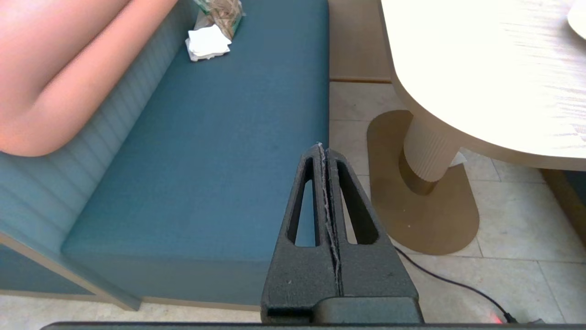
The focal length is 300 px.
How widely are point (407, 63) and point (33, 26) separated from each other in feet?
1.914

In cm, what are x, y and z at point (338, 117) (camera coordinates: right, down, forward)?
(20.1, -22.7, 137.5)

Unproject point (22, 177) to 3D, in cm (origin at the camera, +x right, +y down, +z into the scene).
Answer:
(-48.0, 1.8, 52.9)

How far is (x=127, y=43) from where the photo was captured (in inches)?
25.85

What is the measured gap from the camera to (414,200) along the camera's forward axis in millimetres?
1095

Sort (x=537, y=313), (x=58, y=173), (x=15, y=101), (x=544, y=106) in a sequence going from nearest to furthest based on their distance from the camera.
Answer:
1. (x=544, y=106)
2. (x=15, y=101)
3. (x=58, y=173)
4. (x=537, y=313)

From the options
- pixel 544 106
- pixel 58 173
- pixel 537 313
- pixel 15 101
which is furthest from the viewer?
pixel 537 313

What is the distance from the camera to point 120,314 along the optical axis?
91.6cm

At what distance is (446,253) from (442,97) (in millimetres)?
758

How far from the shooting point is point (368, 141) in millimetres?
1278

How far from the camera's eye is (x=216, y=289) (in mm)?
735

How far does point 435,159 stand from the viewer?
948 millimetres

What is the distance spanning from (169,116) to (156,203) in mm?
278

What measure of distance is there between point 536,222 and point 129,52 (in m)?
1.334

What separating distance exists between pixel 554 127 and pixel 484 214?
0.829 m

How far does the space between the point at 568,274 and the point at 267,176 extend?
993mm

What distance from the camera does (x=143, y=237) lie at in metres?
0.596

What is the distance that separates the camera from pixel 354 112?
1.394 m

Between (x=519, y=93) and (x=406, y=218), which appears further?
(x=406, y=218)

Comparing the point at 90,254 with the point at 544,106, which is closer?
the point at 544,106

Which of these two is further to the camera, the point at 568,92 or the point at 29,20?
the point at 29,20

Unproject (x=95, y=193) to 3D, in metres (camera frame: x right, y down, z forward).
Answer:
(-0.438, 0.057, 0.661)

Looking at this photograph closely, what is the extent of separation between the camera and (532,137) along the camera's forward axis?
0.342m
